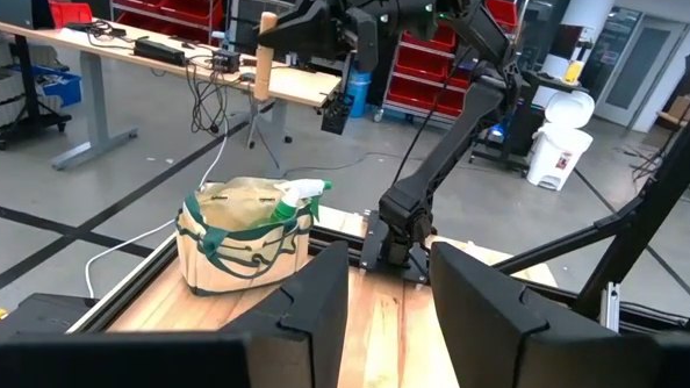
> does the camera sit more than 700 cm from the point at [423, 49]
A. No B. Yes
A. No
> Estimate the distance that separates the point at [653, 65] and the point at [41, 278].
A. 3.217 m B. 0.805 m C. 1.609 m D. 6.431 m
D. 6.431 m
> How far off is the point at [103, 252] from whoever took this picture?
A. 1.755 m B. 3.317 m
A. 1.755 m
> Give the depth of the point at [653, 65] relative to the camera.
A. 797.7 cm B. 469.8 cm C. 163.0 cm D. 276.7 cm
B. 469.8 cm
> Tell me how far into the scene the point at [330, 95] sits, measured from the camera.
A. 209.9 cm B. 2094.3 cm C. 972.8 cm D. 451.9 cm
A. 209.9 cm
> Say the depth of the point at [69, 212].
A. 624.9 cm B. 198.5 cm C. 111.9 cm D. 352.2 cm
B. 198.5 cm
